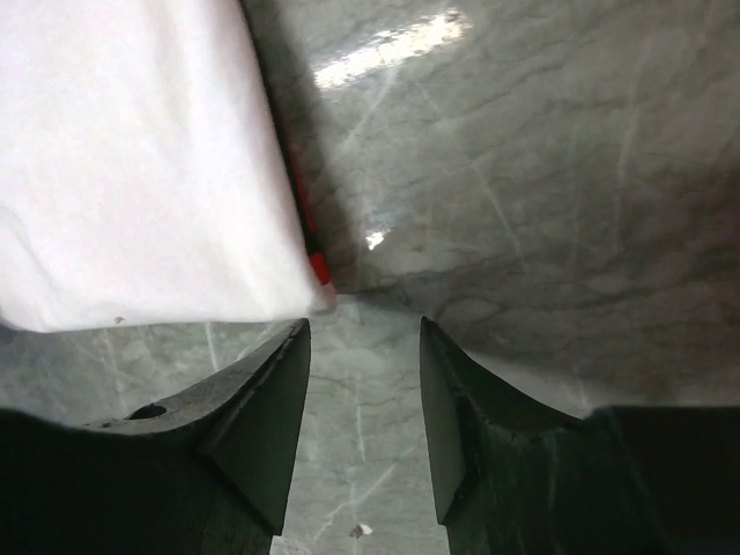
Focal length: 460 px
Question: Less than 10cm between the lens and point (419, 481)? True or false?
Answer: false

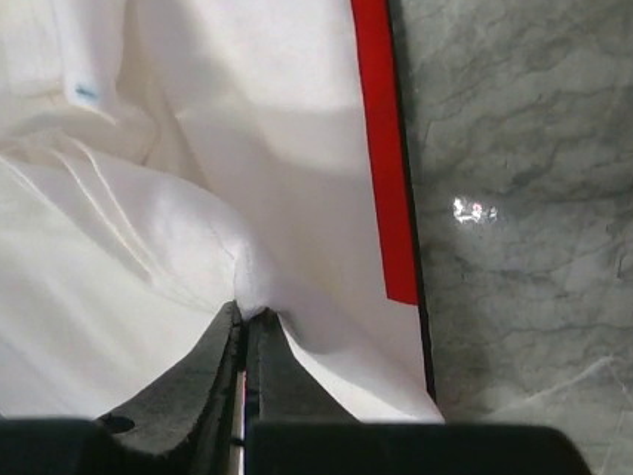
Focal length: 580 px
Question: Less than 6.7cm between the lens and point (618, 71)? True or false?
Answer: false

